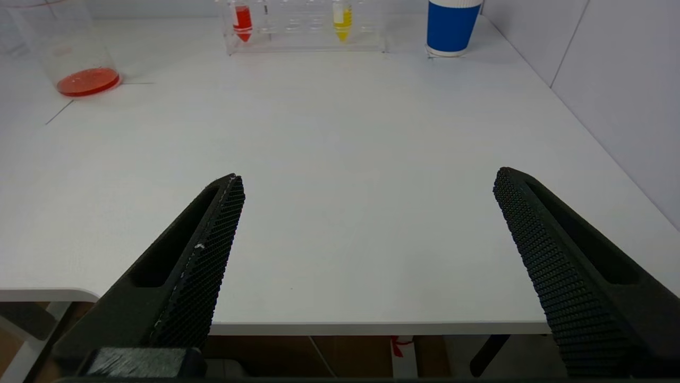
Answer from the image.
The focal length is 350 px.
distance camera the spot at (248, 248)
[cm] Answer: The camera is 25.9 centimetres from the spot at (248, 248).
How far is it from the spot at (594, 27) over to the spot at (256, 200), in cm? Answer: Looks like 38.3 centimetres.
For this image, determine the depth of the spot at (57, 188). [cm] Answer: 31.0 centimetres, roughly.
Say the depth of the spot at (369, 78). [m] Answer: 0.451 metres, roughly.
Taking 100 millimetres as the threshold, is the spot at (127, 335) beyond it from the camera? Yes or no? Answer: no
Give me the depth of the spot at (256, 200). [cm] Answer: Depth: 29.5 centimetres.
